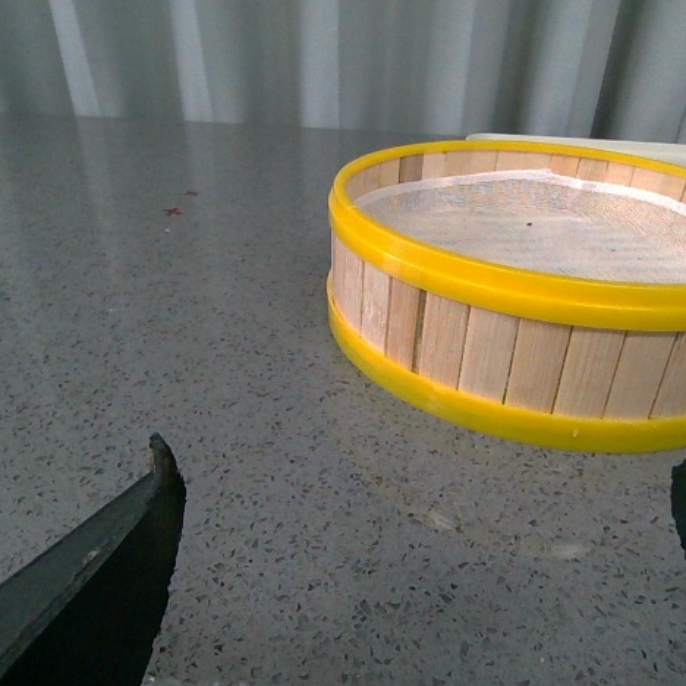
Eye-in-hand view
On which side, left or right, of the fingers is the yellow-rimmed wooden steamer basket at (x=538, y=358)?
1. right
2. left
1. right

Still short of the yellow-rimmed wooden steamer basket at (x=538, y=358) after the jaws advance 20 centimeters straight ahead?
1. Yes
2. No
2. No

